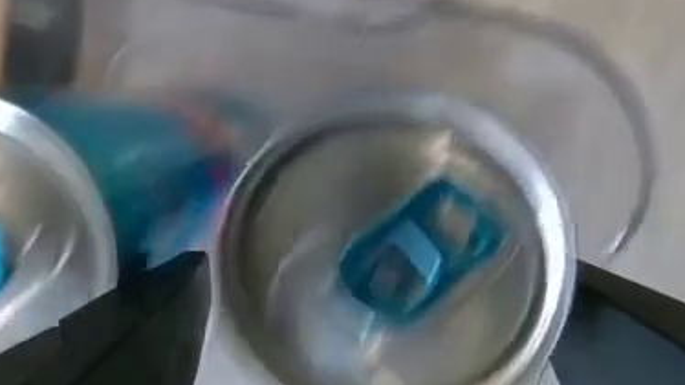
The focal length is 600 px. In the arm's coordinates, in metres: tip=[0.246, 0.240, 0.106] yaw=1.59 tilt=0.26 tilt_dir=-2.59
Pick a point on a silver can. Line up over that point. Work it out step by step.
Silver can: at (341, 308)
Going straight down, the gripper lands at: (382, 281)
Gap right in the image ~ -0.006 m
Gap up in the image ~ -0.003 m
Image right, in the arm's axes = (cos(yaw), sin(yaw)) = (cos(1.59), sin(1.59)) = (-0.019, 1.000)
Image up, in the arm's axes = (-sin(yaw), cos(yaw)) = (-1.000, -0.019)
Move = gap right * image right + gap up * image up = -0.006 * (-0.019, 1.000) + (-0.003) * (-1.000, -0.019) = (0.003, -0.006) m
Goal = tip + move = (0.246, 0.240) + (0.003, -0.006) = (0.249, 0.234) m
Distance to move = sqrt(0.003**2 + (-0.006)**2) = 0.007 m
Lined up before moving (within 0.02 m)? 0.007 < 0.02, so yes
